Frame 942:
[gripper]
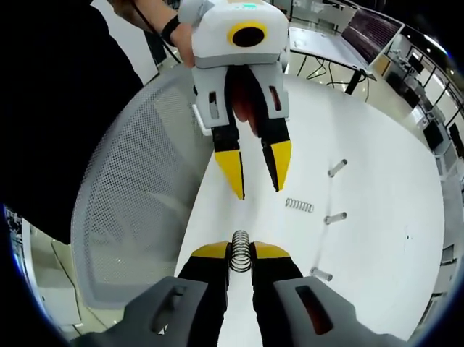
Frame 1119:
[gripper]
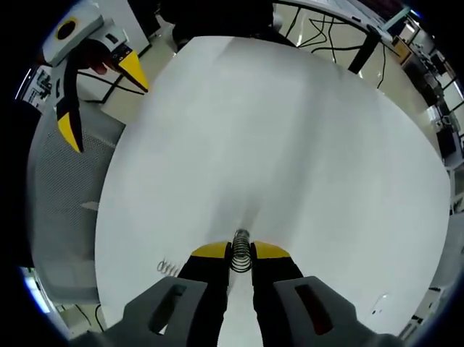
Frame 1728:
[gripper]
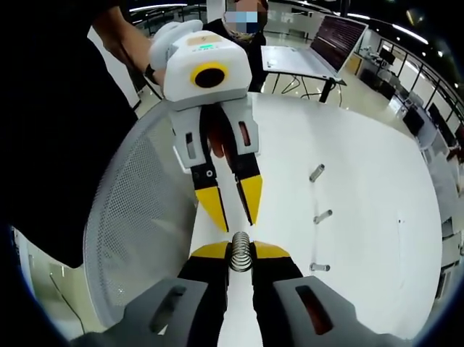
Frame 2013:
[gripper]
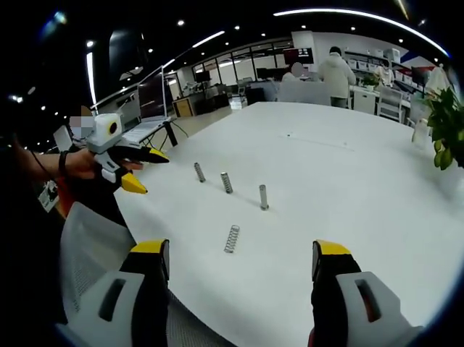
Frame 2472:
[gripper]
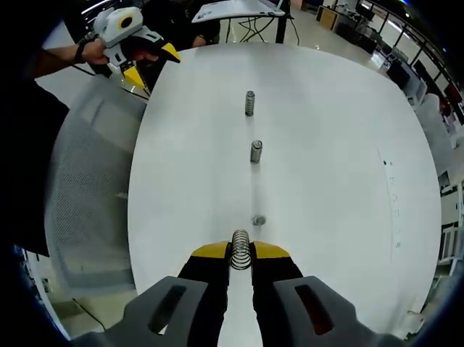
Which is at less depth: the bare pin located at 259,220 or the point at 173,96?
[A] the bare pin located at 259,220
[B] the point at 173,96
[A]
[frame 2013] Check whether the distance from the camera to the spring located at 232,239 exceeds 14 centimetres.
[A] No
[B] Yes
[B]
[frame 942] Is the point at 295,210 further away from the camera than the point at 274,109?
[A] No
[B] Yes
[B]
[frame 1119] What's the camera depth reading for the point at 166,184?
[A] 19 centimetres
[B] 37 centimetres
[A]
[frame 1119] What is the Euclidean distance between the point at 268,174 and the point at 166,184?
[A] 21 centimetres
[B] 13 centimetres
[B]
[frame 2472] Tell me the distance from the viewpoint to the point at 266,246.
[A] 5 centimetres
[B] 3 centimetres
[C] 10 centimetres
[C]
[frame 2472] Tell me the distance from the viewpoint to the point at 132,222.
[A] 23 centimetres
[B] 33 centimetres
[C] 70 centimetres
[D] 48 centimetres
[A]
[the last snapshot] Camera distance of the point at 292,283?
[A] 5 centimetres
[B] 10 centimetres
[A]
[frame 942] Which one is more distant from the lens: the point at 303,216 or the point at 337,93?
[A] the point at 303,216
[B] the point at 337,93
[B]
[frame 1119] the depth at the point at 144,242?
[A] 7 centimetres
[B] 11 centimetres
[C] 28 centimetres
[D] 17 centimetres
[D]
